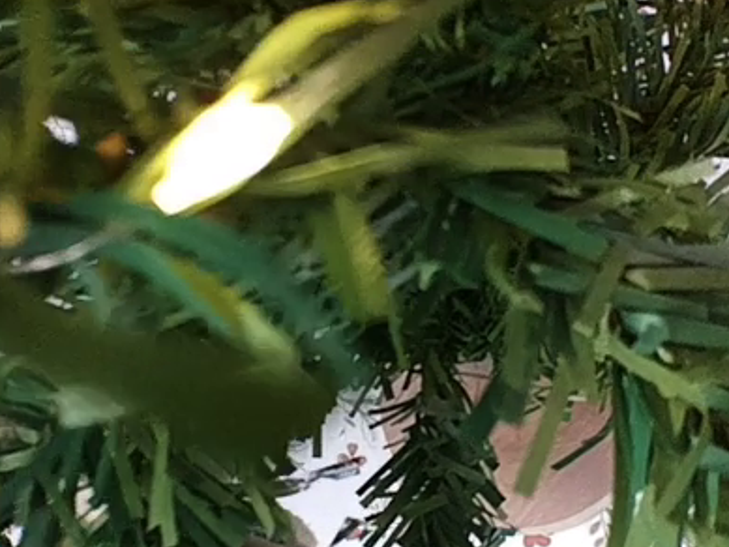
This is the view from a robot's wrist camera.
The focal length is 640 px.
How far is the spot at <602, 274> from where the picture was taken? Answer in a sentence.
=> The estimated depth of the spot at <602, 274> from the camera is 5.3 centimeters.
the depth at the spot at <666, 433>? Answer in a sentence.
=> The camera depth at the spot at <666, 433> is 5.1 centimeters.
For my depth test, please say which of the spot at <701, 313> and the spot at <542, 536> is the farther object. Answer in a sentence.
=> Of the spot at <701, 313> and the spot at <542, 536>, the camera is farther from the spot at <542, 536>.
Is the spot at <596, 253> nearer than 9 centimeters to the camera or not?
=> yes
